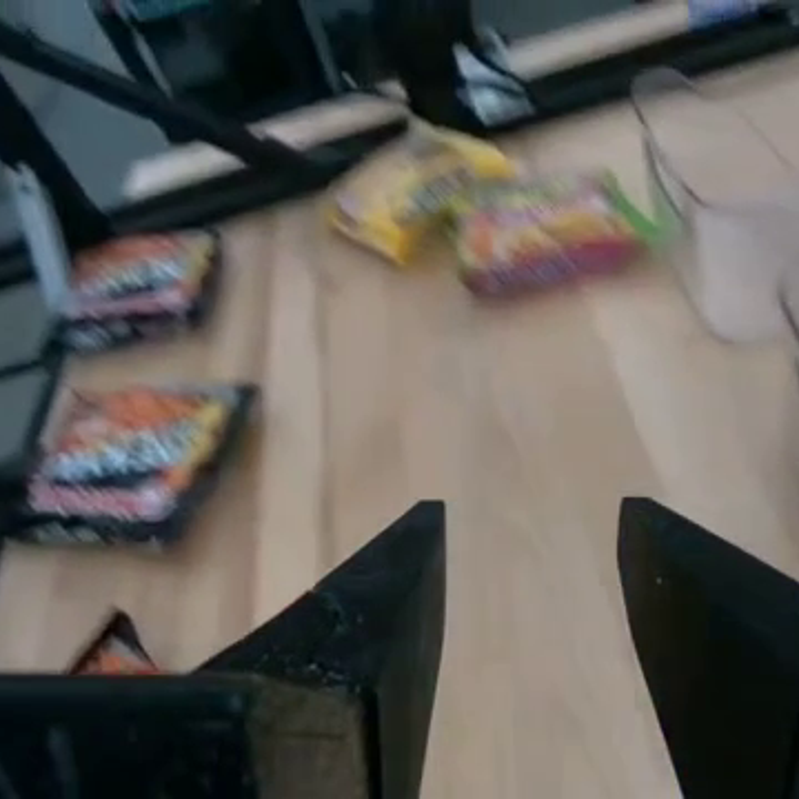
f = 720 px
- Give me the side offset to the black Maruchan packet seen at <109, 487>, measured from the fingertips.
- The off-center distance of the black Maruchan packet seen at <109, 487> from the gripper centerline is 22.8cm to the left.
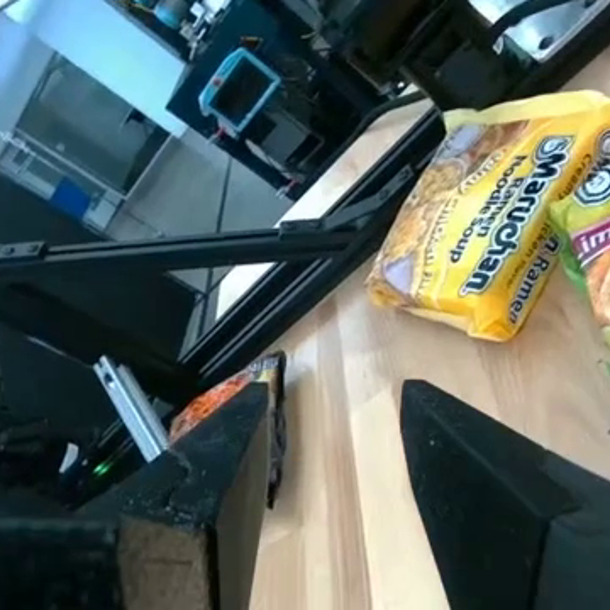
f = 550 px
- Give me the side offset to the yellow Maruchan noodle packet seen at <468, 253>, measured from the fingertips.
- The off-center distance of the yellow Maruchan noodle packet seen at <468, 253> from the gripper centerline is 8.5cm to the right.
